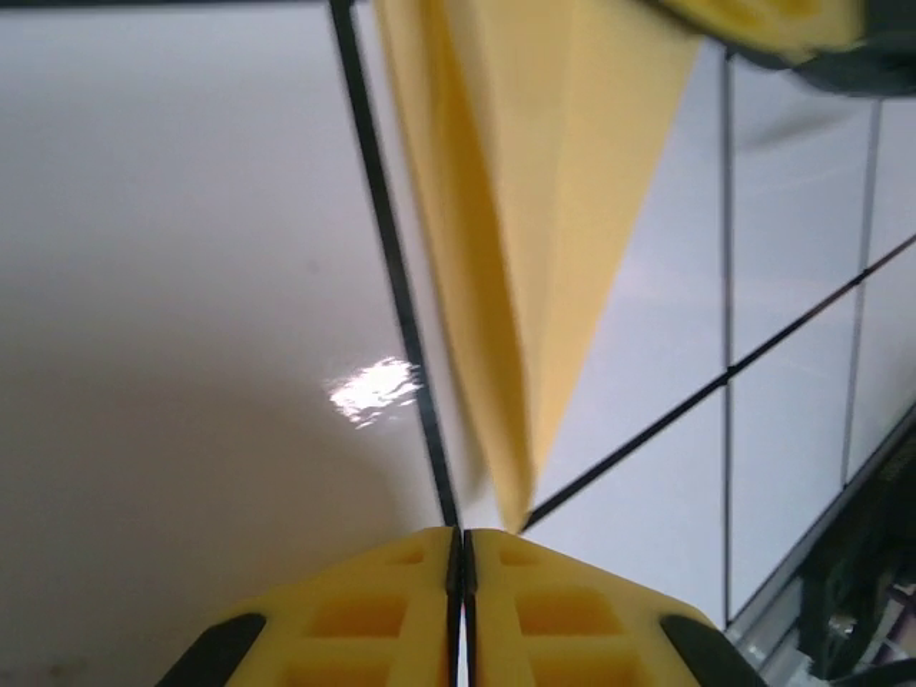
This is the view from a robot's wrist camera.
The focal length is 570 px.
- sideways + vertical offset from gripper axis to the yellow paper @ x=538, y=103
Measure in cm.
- right 1.3 centimeters, up 6.7 centimeters
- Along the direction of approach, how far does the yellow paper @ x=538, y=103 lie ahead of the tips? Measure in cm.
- 3.8 centimeters
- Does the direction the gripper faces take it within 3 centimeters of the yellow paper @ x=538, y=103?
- no
